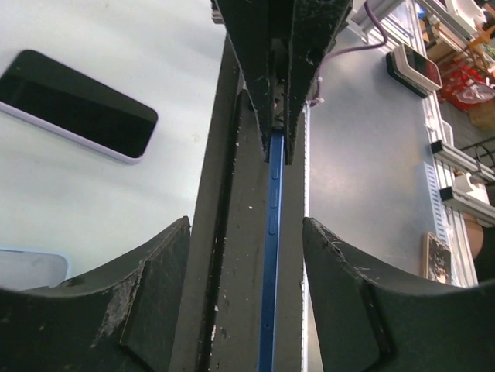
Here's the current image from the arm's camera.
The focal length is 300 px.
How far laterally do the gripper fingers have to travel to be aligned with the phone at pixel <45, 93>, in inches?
left 8 in
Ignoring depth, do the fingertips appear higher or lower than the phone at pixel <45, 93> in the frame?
lower
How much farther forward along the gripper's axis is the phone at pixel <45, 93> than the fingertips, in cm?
18 cm
